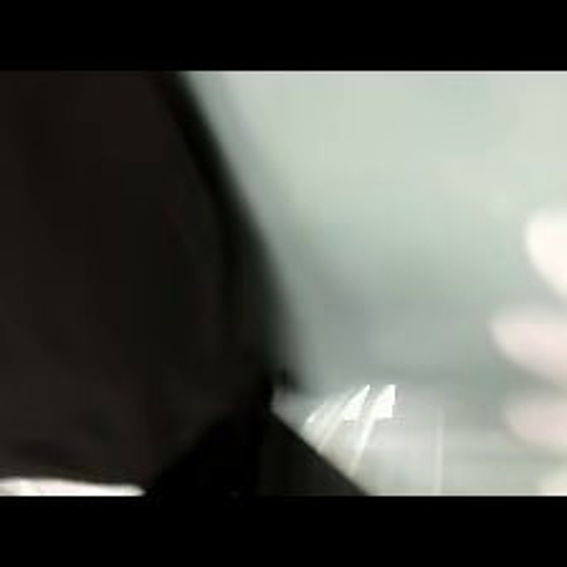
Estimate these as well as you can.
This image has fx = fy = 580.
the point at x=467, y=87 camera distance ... 4.5 inches
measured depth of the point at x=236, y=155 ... 6.0 inches
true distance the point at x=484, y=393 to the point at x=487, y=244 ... 1.8 inches
